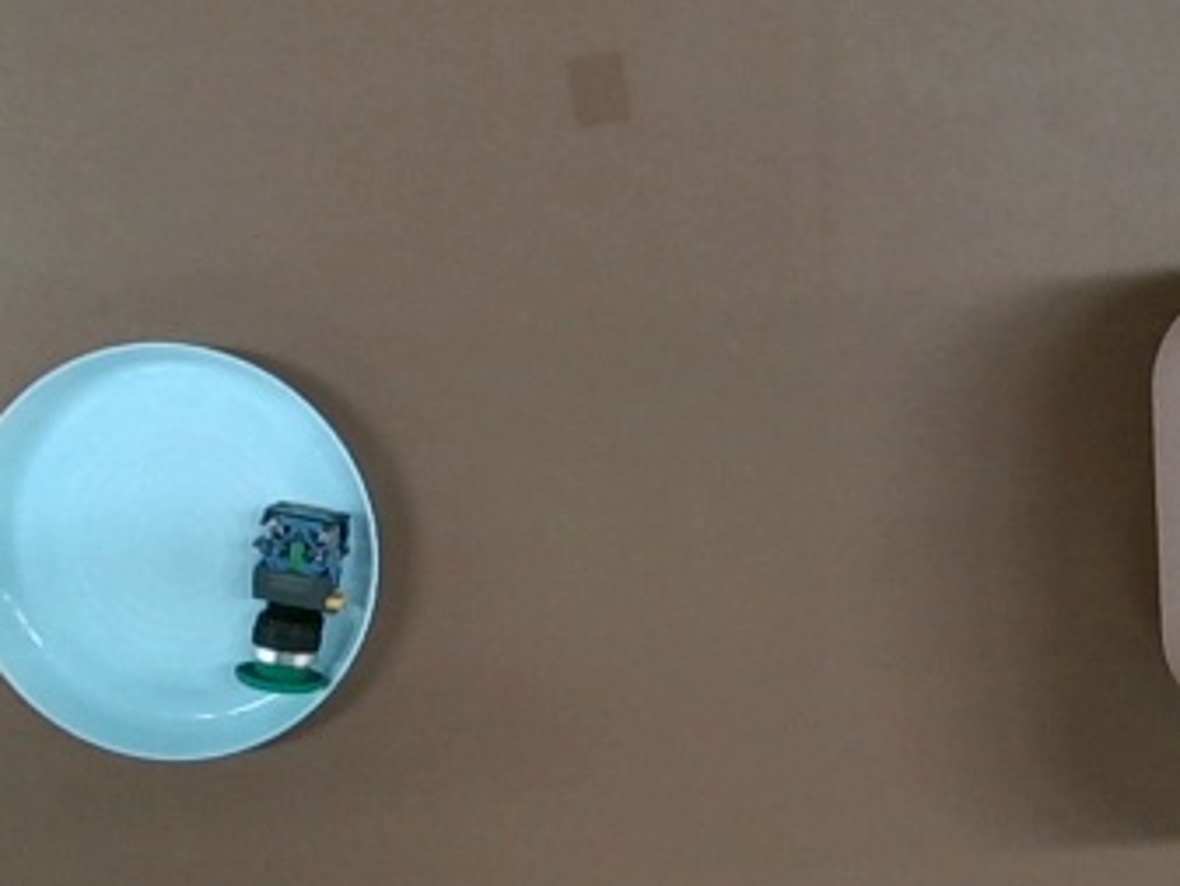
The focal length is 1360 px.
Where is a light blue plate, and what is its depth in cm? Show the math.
Pixel: (120, 485)
Opposite edges: (168, 344), (168, 758)
Span in the image = 758 - 344 = 414 px
Real span: about 18.3 cm
Distance = focal length * real span / span in the image = 1360 * 18.3 / 414 = 60.1 cm
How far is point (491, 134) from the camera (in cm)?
57.9
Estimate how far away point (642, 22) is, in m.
0.57
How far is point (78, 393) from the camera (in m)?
0.59
